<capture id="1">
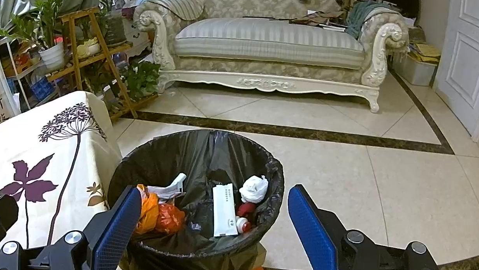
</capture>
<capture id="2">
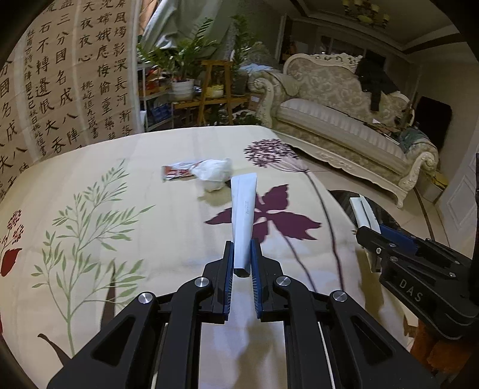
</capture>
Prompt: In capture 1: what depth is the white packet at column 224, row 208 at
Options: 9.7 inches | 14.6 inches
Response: 14.6 inches

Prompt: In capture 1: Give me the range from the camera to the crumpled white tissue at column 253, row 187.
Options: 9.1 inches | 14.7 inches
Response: 14.7 inches

